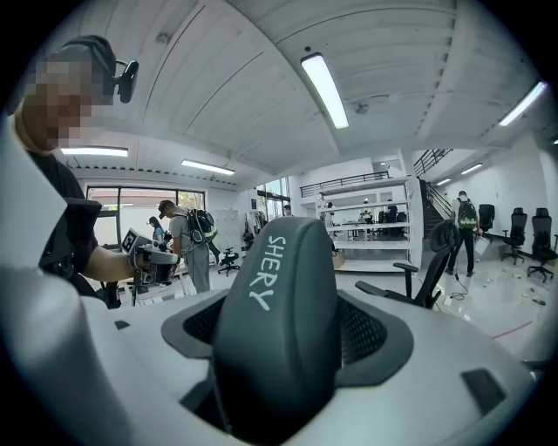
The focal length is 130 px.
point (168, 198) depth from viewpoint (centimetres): 310.8
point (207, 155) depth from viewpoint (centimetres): 245.9
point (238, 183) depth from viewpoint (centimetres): 465.2
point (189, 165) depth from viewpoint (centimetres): 206.2
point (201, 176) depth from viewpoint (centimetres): 347.5
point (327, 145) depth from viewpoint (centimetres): 260.7
